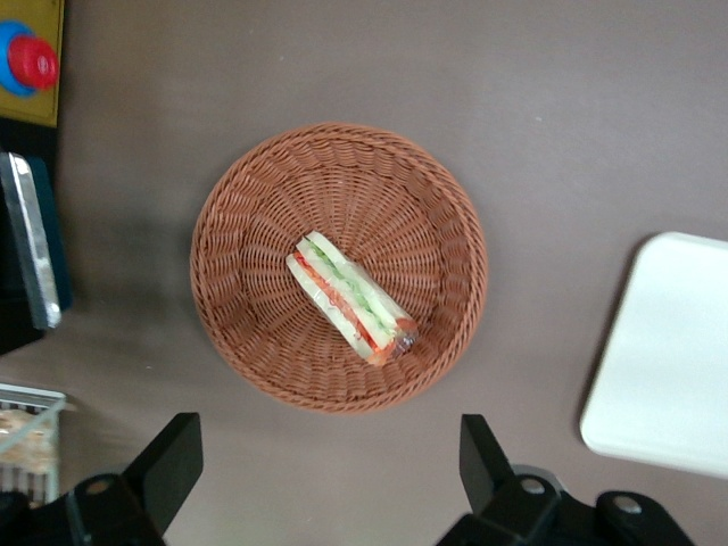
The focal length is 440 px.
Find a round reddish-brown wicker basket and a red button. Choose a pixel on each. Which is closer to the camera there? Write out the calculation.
Round reddish-brown wicker basket: pixel (245, 199), depth ≈ 44.4 cm
Red button: pixel (31, 63), depth ≈ 37.5 cm
Depths: 37.5 < 44.4
Closer to the camera: red button
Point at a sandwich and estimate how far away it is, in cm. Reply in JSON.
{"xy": [349, 298], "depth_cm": 39.7}
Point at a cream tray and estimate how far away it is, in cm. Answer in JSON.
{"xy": [671, 375], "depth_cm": 50.2}
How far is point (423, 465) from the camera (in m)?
0.542
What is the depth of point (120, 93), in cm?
45.3
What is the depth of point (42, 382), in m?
0.532
